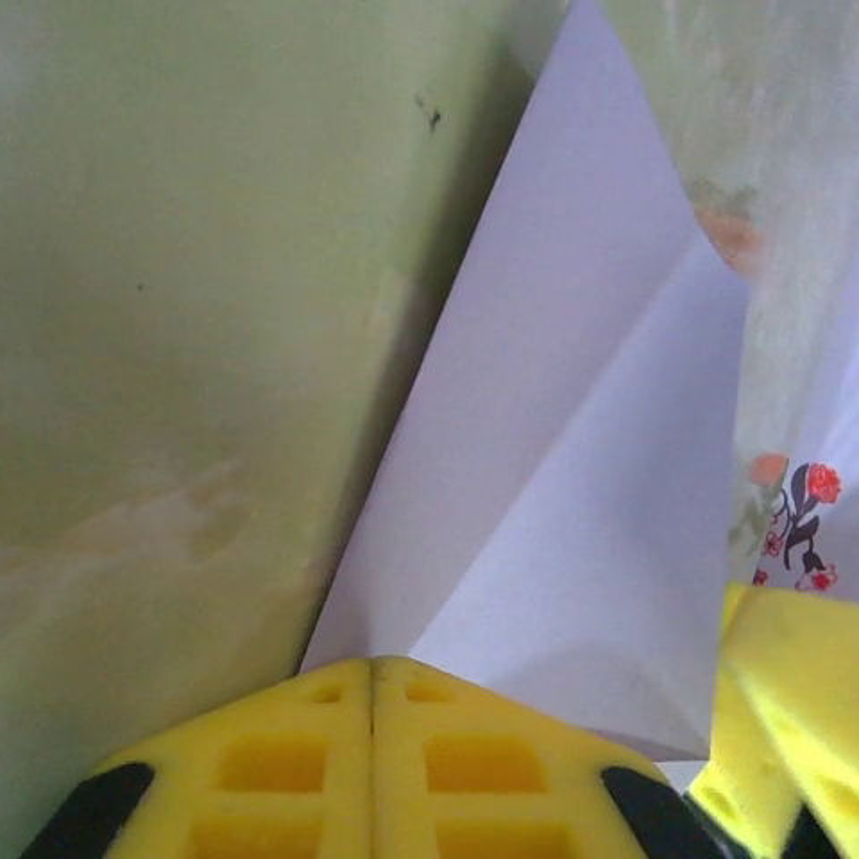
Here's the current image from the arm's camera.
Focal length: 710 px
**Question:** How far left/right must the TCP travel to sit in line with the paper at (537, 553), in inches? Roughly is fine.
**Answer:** 1 inch right

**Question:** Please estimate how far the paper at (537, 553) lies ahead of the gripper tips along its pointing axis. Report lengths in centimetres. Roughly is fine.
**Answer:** 2 centimetres

